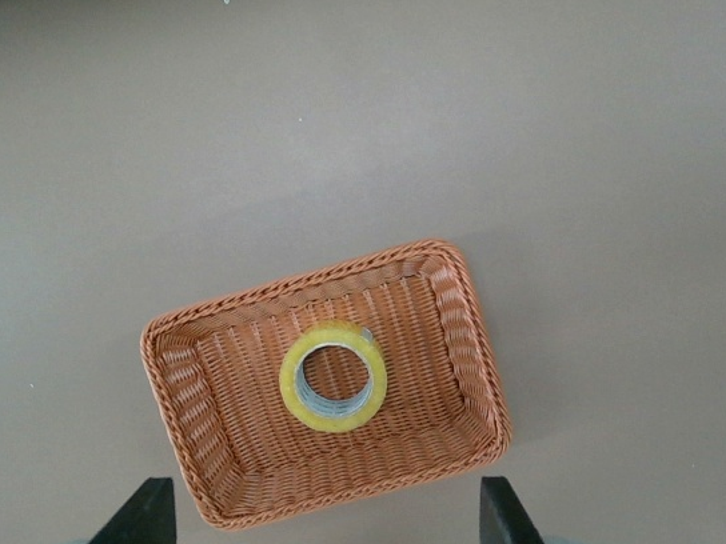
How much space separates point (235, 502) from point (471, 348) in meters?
0.309

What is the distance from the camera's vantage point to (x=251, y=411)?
0.585 m

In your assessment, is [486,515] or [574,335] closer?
[486,515]

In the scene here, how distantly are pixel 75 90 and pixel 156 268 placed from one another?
0.693 ft

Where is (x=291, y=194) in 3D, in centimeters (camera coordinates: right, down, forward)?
(-7.8, -8.5, 57.0)

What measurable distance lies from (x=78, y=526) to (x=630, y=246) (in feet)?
2.357

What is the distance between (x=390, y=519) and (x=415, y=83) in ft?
1.618

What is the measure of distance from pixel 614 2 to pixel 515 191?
0.219 meters

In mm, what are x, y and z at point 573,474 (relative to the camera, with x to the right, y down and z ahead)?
(243, 234, 586)

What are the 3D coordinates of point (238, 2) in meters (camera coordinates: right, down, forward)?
(-0.132, -0.286, 0.556)

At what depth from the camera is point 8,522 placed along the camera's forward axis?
1.979ft

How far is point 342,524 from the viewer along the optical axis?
0.595 meters

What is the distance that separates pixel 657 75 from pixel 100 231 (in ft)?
2.058

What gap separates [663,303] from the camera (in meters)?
0.571

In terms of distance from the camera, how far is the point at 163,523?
13.9cm

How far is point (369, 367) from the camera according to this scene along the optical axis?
53.0cm

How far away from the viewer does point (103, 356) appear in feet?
1.925

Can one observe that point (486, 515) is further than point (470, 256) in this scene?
No

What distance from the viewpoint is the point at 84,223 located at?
57.6 cm

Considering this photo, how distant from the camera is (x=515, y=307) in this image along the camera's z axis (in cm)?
57.4
